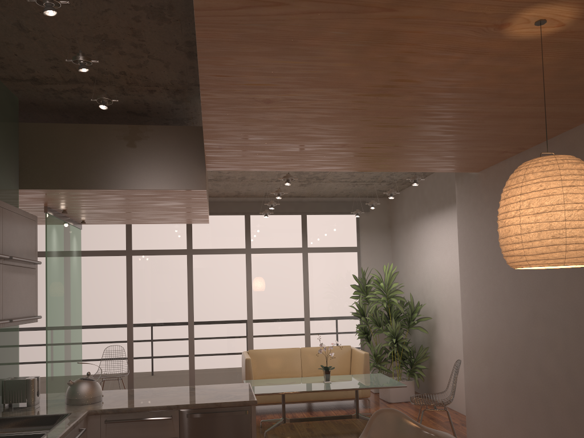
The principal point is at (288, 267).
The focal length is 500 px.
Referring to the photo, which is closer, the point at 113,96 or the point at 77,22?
the point at 77,22

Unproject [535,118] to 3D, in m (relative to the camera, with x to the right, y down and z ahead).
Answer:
(1.63, -0.99, 3.33)

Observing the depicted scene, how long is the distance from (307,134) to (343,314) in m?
5.90

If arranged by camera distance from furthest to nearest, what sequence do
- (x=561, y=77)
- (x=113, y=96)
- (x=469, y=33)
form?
(x=113, y=96) > (x=561, y=77) > (x=469, y=33)

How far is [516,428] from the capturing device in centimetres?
431

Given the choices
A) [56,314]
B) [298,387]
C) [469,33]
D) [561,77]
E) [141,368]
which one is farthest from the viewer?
[141,368]

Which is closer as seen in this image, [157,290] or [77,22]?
[77,22]

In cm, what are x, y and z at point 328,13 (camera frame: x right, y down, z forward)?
(16, -101, 201)

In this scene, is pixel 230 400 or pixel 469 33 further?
pixel 230 400

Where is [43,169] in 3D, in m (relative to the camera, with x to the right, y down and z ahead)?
(-2.08, -0.84, 4.28)

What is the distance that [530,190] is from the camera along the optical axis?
6.40 feet

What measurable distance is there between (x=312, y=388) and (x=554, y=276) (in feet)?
9.99

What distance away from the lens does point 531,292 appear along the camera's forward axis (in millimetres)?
4070

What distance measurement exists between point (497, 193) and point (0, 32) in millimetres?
4028

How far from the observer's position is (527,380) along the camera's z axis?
414 cm

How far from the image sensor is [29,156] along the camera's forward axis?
4.27 metres

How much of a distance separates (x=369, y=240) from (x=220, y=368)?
3.52 meters

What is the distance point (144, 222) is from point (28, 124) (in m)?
2.16

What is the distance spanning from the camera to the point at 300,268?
29.6 feet

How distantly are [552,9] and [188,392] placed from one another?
349 centimetres

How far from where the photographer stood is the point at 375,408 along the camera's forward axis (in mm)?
7187

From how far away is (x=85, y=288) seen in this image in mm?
8485

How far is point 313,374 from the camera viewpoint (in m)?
7.67
